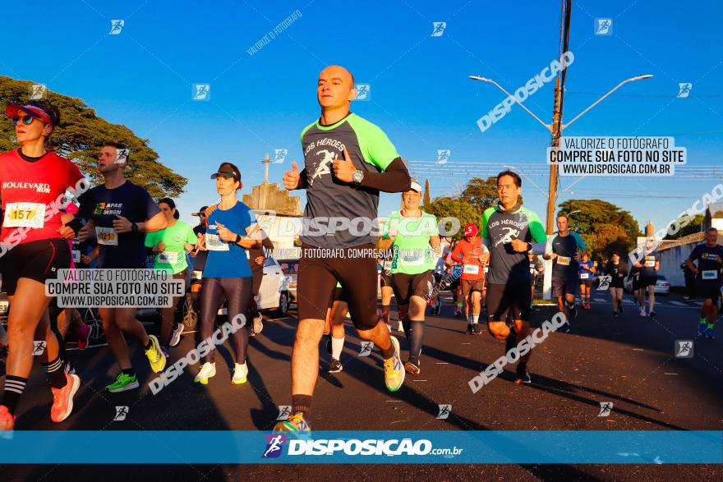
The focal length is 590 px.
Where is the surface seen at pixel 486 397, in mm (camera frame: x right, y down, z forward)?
(1145, 1427, 5371)

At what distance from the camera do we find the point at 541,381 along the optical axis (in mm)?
6195

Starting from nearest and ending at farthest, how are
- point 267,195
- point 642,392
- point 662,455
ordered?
point 662,455
point 642,392
point 267,195

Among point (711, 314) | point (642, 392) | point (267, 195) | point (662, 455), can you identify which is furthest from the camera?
point (267, 195)

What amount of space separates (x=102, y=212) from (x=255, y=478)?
3.10 meters

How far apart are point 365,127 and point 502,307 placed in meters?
3.09

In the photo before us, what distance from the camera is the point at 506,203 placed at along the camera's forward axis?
241 inches

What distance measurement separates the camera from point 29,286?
396 centimetres

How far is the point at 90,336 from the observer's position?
9148 millimetres

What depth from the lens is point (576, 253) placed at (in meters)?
12.2

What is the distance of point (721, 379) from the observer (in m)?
6.57

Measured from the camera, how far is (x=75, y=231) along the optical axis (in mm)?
4285

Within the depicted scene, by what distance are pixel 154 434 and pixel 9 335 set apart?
46.4 inches

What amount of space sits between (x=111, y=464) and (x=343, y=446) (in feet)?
4.51

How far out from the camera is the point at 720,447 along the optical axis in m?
3.83

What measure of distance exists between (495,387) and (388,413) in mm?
1662

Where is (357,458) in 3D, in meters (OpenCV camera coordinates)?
(-0.02, 1.31, 3.54)

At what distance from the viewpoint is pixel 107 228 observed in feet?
16.8

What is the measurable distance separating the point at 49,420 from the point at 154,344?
68.1 inches

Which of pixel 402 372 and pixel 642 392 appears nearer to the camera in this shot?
pixel 402 372

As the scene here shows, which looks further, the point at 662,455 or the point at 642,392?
the point at 642,392

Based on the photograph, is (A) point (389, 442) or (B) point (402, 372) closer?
(A) point (389, 442)

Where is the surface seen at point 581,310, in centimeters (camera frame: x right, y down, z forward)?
(679, 216, 1816)
